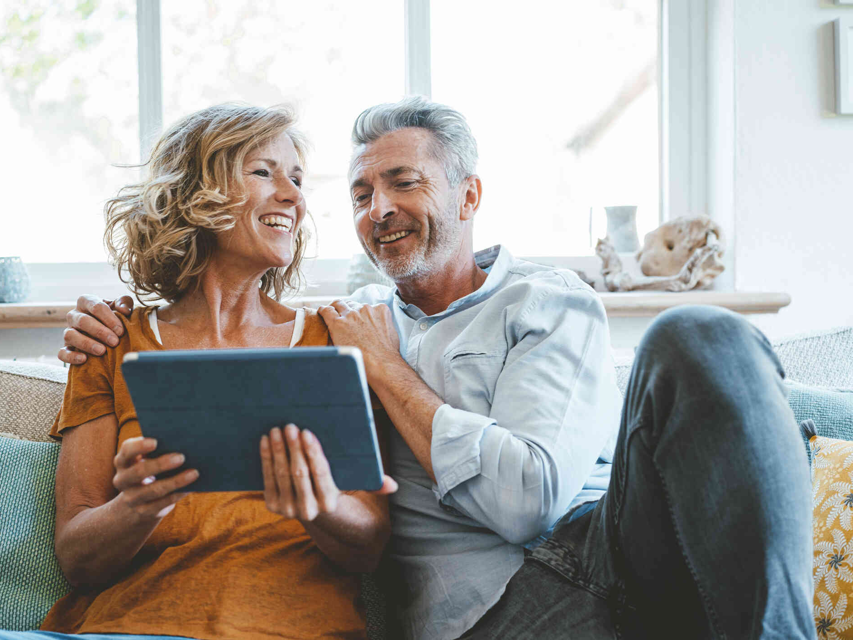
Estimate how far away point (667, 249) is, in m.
2.299
